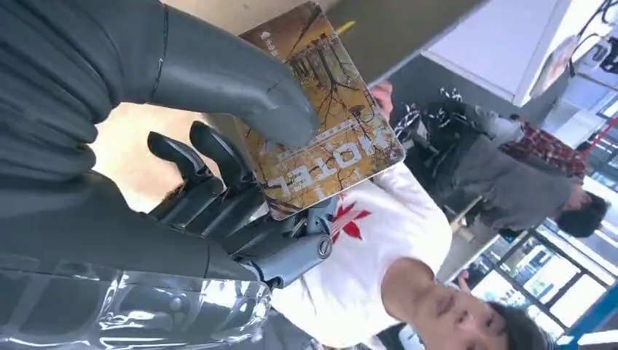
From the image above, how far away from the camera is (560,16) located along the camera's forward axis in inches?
14.68

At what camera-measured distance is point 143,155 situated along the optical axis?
462 mm

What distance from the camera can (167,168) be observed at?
1.645 feet
